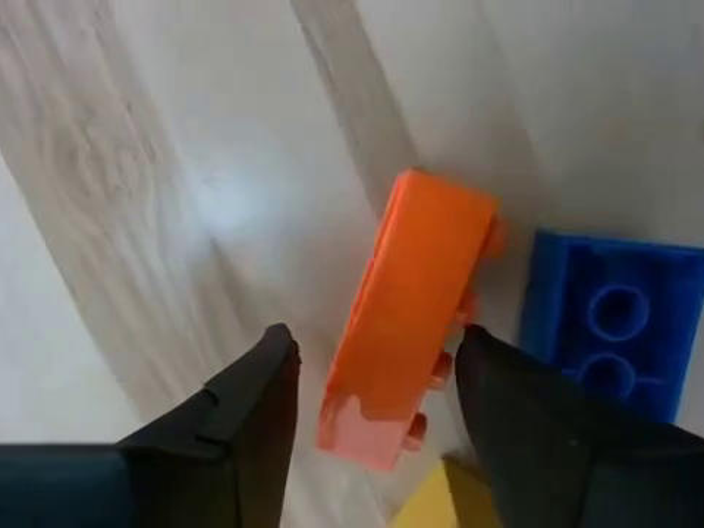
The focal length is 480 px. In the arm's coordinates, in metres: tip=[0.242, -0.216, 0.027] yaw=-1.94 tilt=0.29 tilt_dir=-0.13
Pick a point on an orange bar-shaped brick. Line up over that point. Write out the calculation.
Orange bar-shaped brick: at (408, 316)
Going straight down, the gripper lands at: (375, 350)
Offset right in the picture ≈ 0.006 m
Offset up in the picture ≈ 0.009 m
Picture right, in the arm's axes = (cos(yaw), sin(yaw)) = (cos(-1.94), sin(-1.94)) = (-0.361, -0.933)
Picture up, in the arm's axes = (-sin(yaw), cos(yaw)) = (0.933, -0.361)
Move = offset right × picture right + offset up × picture up = 0.006 × (-0.361, -0.933) + 0.009 × (0.933, -0.361) = (0.006, -0.009) m
New position = tip + move = (0.242, -0.216) + (0.006, -0.009) = (0.248, -0.225) m
Distance to move = √(0.006² + (-0.009)²) = 0.011 m
Lined up to begin with (within 0.02 m)? 0.011 < 0.02, so yes
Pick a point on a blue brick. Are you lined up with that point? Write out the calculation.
Blue brick: at (613, 316)
Going straight down, the gripper lands at: (375, 350)
Offset right in the picture ≈ 0.052 m
Offset up in the picture ≈ 0.009 m
Picture right, in the arm's axes = (cos(yaw), sin(yaw)) = (cos(-1.94), sin(-1.94)) = (-0.361, -0.933)
Picture up, in the arm's axes = (-sin(yaw), cos(yaw)) = (0.933, -0.361)
Move = offset right × picture right + offset up × picture up = 0.052 × (-0.361, -0.933) + 0.009 × (0.933, -0.361) = (-0.010, -0.052) m
New position = tip + move = (0.242, -0.216) + (-0.010, -0.052) = (0.232, -0.268) m
Distance to move = √((-0.010)² + (-0.052)²) = 0.053 m
Lined up (within 0.02 m)? 0.053 ≥ 0.02, so no
